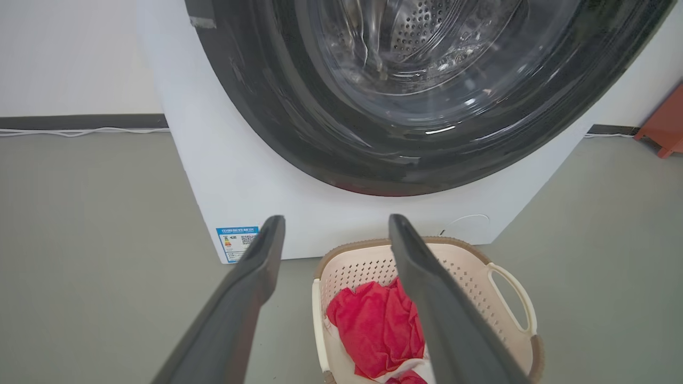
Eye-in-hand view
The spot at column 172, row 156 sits 0.73m from the camera.
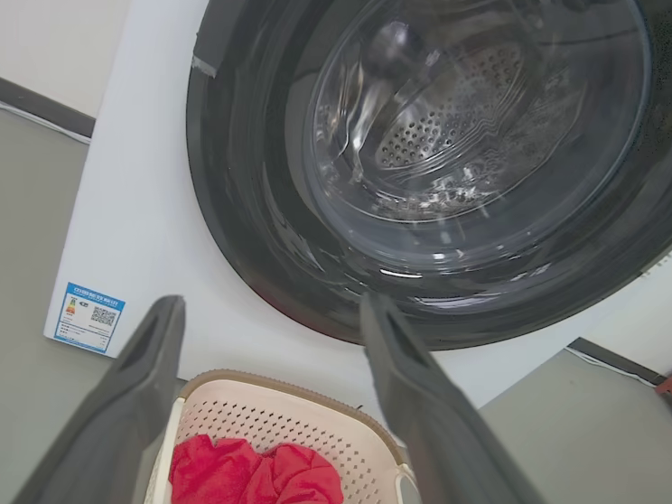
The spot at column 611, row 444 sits 1.04m from the camera.
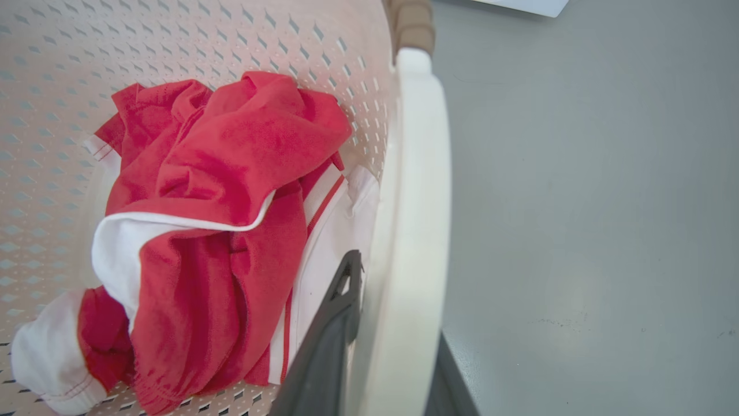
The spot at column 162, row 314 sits 0.13m from the camera.
